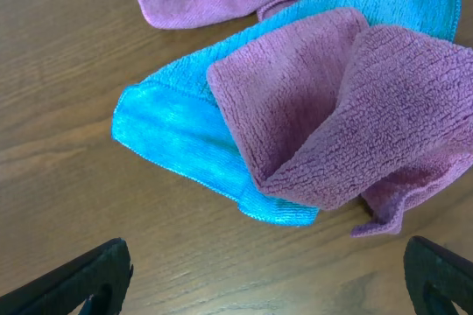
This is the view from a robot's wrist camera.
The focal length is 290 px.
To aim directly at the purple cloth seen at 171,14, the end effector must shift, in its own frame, up.
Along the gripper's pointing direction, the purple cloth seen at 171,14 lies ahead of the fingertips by 20.8 centimeters.
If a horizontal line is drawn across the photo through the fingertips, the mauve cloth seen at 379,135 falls above it.
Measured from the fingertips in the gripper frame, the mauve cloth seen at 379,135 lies 5.9 centimeters right, 2.1 centimeters up and 6.4 centimeters forward.
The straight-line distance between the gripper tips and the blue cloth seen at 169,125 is 17.8 centimeters.
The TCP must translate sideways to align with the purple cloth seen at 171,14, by 8.3 centimeters left.
